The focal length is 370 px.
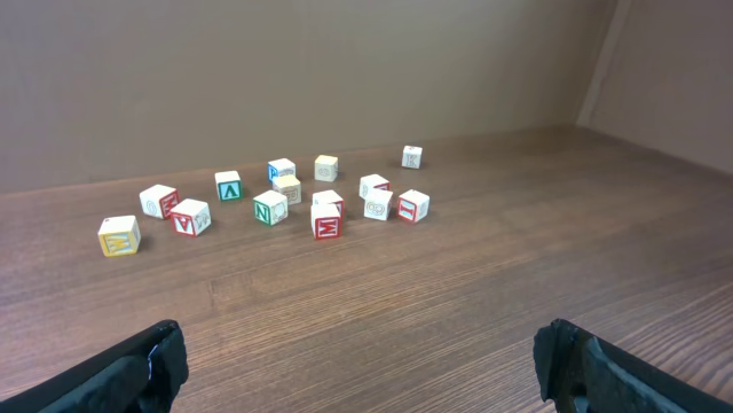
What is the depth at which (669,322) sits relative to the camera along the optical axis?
359 mm

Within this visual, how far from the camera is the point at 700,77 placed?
0.739 metres

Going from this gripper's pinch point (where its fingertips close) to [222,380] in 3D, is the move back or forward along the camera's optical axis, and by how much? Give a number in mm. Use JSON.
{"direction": "forward", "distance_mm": 178}

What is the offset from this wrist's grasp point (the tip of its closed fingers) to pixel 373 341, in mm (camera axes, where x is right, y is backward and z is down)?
(7, -220, 79)

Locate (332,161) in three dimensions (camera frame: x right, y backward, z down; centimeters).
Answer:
(-5.2, -56.8, -7.1)

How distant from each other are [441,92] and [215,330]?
0.611 meters

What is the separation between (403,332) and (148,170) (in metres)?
0.457

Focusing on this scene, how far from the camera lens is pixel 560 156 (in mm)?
752

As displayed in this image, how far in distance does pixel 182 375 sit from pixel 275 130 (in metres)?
0.561

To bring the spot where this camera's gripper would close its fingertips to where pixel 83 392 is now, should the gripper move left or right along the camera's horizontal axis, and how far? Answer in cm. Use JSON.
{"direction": "left", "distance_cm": 4.7}

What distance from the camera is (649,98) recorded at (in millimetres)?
823

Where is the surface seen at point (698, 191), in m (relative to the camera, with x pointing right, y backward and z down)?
(0.583, -0.647, -0.029)

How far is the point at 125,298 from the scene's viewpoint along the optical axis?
1.102 feet

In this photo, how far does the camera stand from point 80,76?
1.527 feet

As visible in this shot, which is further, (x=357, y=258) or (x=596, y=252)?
(x=596, y=252)

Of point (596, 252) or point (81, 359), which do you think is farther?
point (596, 252)

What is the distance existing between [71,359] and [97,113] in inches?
13.75

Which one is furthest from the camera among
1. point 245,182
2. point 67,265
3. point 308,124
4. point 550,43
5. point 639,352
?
point 550,43

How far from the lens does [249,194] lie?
0.522 metres

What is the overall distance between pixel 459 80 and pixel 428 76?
8.0 cm

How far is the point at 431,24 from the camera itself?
66.0 centimetres

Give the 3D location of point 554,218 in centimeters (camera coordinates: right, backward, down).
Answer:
(26.6, -52.4, 1.5)

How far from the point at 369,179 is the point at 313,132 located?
7.32 inches

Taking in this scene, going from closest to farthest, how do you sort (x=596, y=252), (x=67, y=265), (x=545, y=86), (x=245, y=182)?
(x=67, y=265) < (x=596, y=252) < (x=245, y=182) < (x=545, y=86)

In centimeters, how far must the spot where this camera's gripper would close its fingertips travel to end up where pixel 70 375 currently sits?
6.0

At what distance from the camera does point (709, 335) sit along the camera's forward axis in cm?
34.7
